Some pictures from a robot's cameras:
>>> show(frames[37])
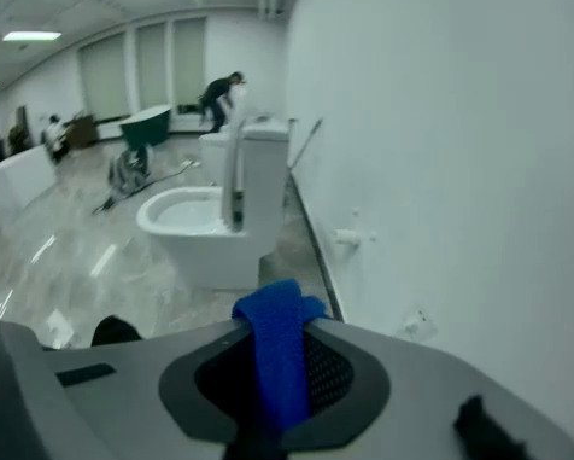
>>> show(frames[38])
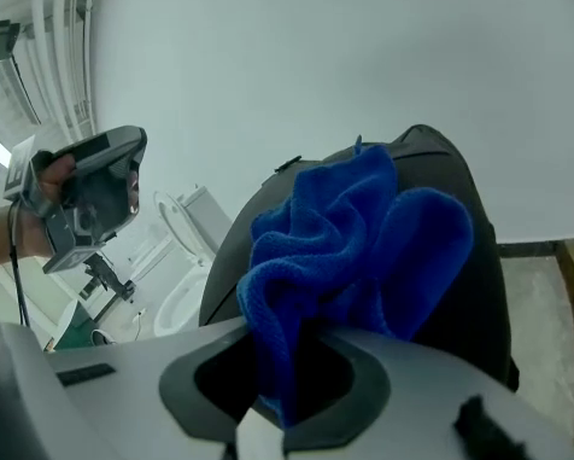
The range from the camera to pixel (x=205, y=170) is 1163 mm.
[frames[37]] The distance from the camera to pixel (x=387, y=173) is 511 mm.
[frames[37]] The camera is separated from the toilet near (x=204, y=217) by 798 mm.
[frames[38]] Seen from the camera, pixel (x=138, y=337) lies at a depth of 1414 mm.
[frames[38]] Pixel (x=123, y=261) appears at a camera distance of 2937 mm.
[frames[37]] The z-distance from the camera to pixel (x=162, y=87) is 2882 mm.
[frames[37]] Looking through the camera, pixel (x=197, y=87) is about 3015 mm away.
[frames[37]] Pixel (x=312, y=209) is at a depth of 1263 mm.
